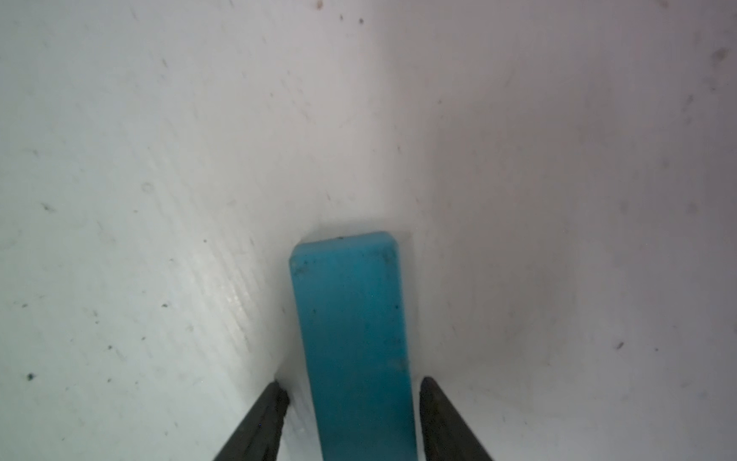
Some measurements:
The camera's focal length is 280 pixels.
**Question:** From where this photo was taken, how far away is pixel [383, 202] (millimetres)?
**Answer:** 81 millimeters

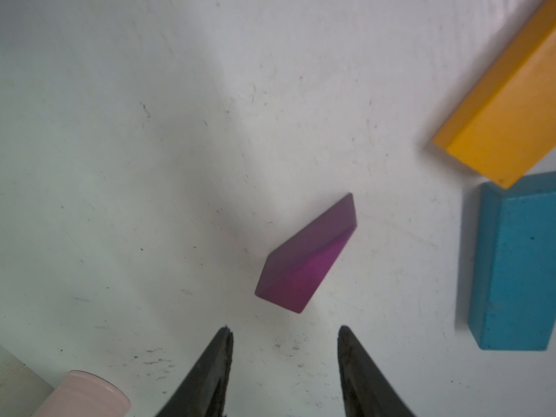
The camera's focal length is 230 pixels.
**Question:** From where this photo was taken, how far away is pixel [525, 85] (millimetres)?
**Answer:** 71 millimeters

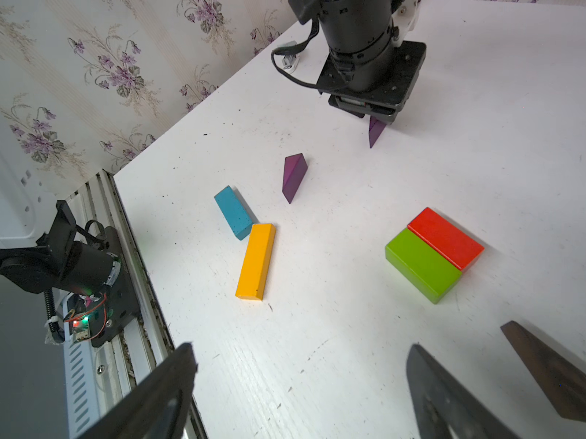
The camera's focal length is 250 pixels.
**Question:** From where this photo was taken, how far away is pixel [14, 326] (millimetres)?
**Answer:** 409 millimeters

